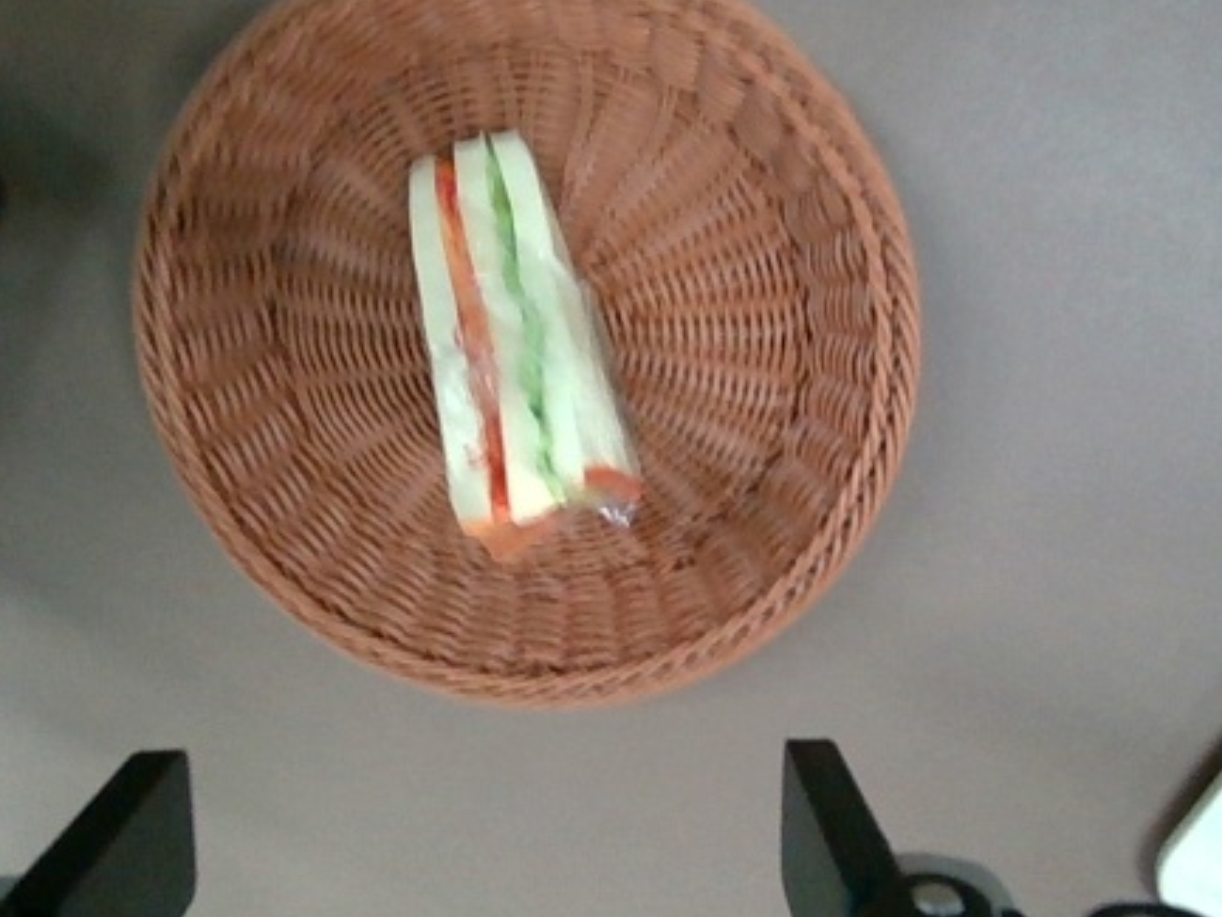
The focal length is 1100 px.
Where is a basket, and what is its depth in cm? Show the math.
Location: (300, 125)
Edge pixels: (142, 240), (917, 395)
Size in the image = √((917 - 142)² + (395 - 240)²) = 790 px
Real size ≈ 28.6 cm
Depth = focal length · real size / size in the image = 1100 · 28.6 / 790 = 39.8 cm
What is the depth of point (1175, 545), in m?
0.46
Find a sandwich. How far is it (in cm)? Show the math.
Location: (512, 345)
Edge pixels: (430, 362), (593, 318)
Size in the image = √((593 - 430)² + (362 - 318)²) = 169 px
Real size ≈ 5.7 cm
Depth = focal length · real size / size in the image = 1100 · 5.7 / 169 = 37.1 cm
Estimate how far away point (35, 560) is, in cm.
50.5
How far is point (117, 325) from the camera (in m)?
0.47
